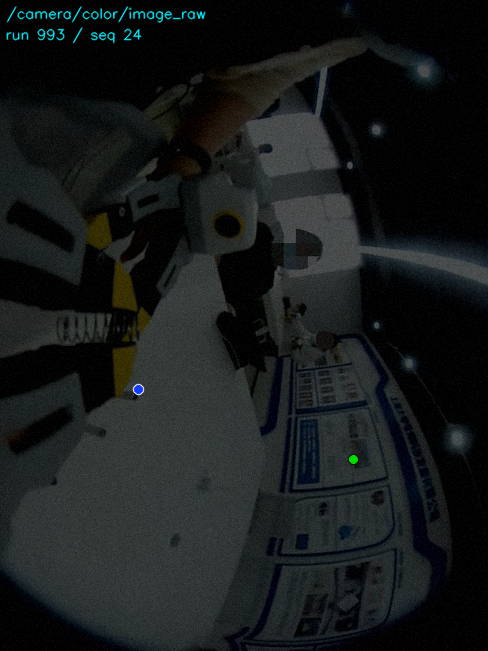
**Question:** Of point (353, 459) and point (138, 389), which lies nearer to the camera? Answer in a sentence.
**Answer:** Point (138, 389) is closer.

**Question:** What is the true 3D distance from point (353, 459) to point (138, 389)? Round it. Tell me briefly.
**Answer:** Straight line: 2.5 m.

